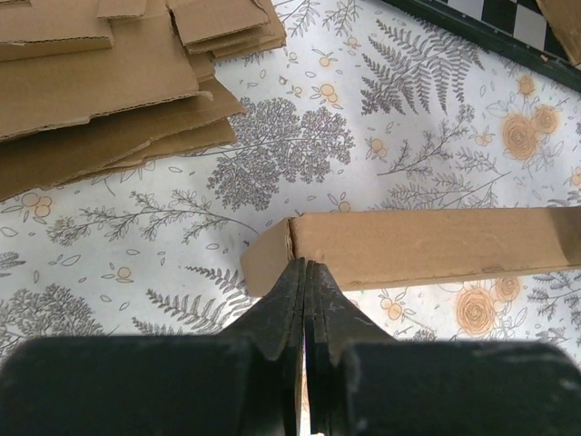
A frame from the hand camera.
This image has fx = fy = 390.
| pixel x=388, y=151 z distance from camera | 32.1 centimetres |
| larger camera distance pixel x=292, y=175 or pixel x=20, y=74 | pixel x=292, y=175 |
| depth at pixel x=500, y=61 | 36.4 centimetres |
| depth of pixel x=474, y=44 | 35.8 centimetres |
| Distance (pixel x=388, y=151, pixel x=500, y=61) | 16.2 centimetres |
